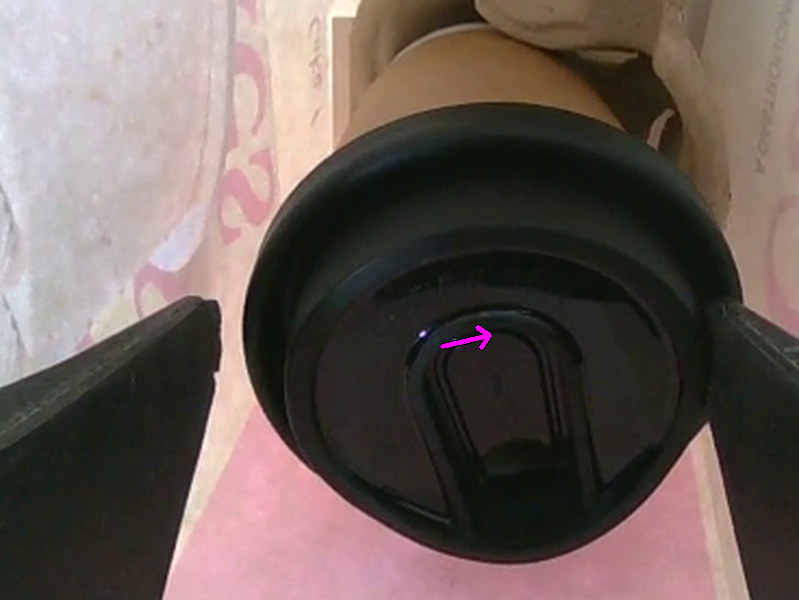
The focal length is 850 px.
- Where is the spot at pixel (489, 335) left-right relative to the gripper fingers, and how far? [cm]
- It's 0.6 centimetres right.
